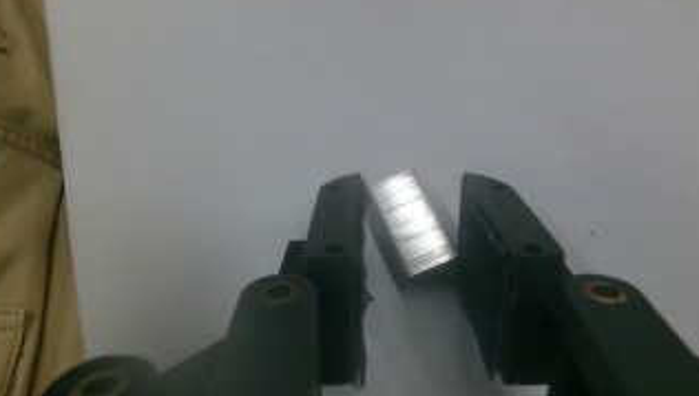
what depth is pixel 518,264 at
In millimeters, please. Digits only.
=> 68
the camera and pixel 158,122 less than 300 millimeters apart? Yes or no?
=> Yes.
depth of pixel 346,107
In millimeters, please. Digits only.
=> 134
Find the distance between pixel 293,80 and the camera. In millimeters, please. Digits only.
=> 140
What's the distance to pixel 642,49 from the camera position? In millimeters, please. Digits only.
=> 135
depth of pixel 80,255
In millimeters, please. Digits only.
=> 122
